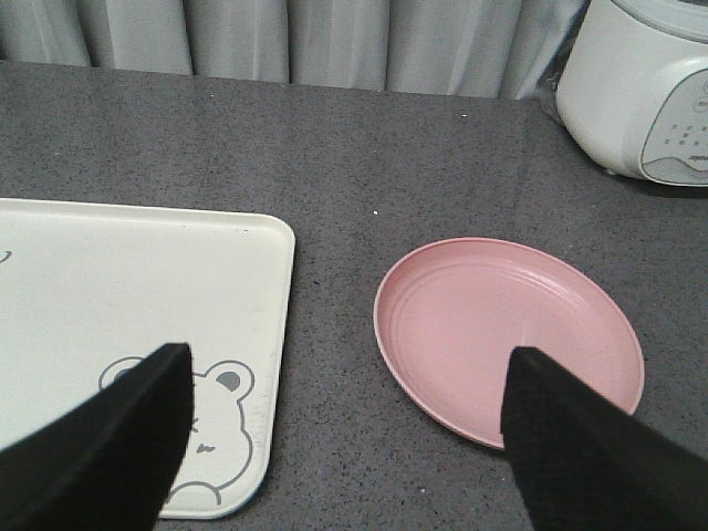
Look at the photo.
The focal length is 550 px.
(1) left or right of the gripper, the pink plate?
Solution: right
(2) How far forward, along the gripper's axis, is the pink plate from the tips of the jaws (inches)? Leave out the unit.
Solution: 11.9
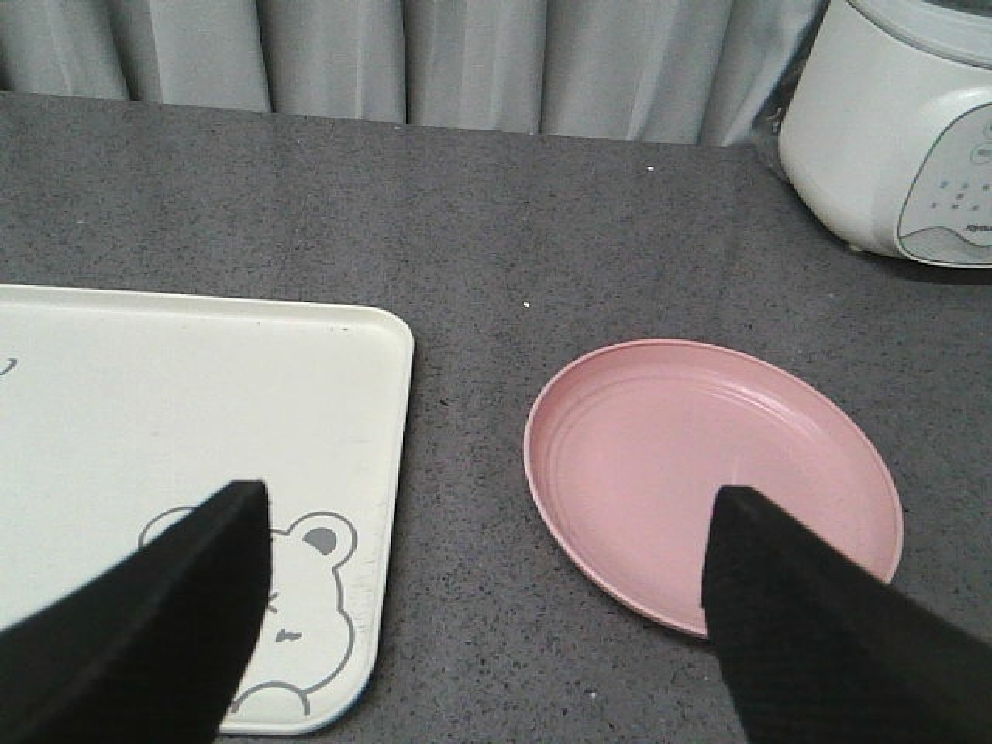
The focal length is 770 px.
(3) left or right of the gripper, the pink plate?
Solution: right
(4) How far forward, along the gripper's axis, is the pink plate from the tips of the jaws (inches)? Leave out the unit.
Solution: 12.0
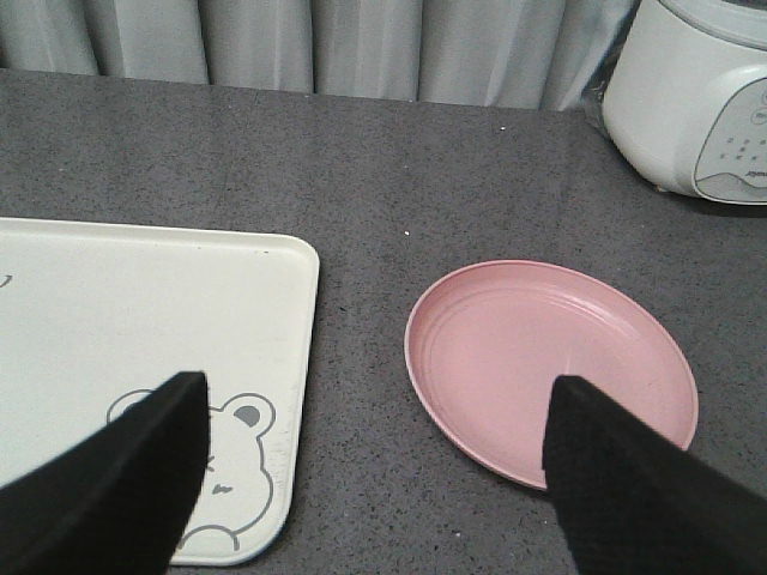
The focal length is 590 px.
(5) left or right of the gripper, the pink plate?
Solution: right
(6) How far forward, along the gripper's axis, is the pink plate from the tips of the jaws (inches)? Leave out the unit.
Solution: 11.9
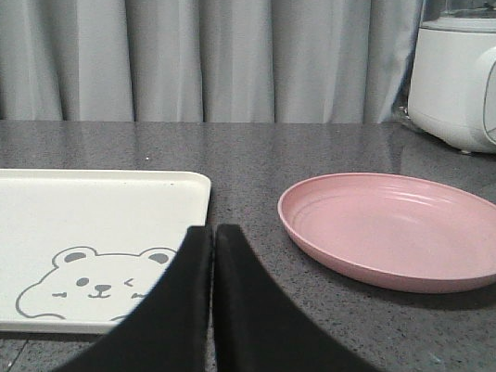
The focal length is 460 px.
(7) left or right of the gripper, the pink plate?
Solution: right
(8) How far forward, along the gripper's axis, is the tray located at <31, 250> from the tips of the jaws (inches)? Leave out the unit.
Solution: 9.1
